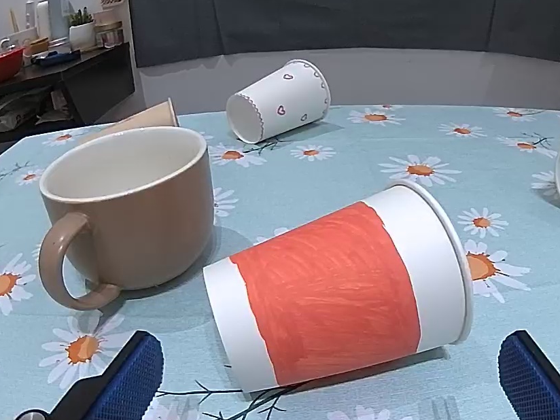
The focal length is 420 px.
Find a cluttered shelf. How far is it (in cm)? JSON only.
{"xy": [11, 75], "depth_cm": 70.8}
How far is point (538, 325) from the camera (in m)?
0.190
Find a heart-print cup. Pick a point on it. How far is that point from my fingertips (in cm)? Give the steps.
Where the fingertips would meet: at (327, 327), depth ~ 13.1 cm
Heart-print cup: at (279, 102), depth ~ 39.4 cm
Ahead = object depth - fingertip depth = 39.4 - 13.1 = 26.3 cm
Right of the fingertips ~ -4.7 cm
Down from the fingertips ~ -14.7 cm
Distance = sqrt(ahead**2 + right**2 + down**2) = sqrt(26.3**2 + (-4.7)**2 + (-14.7)**2) = 30.5 cm
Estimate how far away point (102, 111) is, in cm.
81.8
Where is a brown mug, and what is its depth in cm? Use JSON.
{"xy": [133, 211], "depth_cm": 17.6}
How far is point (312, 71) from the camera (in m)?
0.418
